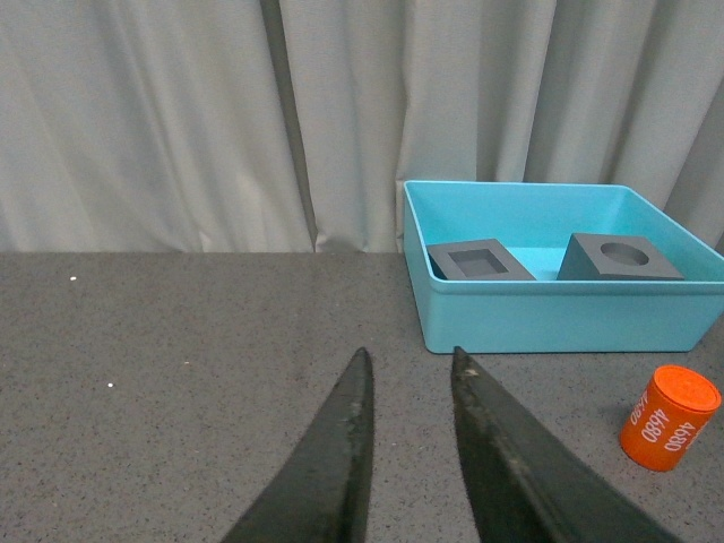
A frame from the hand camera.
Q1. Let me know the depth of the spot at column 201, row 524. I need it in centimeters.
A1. Somewhere near 33.1 centimeters.

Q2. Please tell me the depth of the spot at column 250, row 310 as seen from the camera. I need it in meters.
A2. 0.540 meters, roughly.

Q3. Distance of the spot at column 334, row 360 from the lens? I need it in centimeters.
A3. About 47.3 centimeters.

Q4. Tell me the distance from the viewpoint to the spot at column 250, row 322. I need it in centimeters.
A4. Looks like 52.2 centimeters.

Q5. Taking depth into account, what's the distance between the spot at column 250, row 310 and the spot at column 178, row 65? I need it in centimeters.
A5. Close to 29.4 centimeters.

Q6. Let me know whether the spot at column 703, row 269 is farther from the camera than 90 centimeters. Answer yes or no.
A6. No

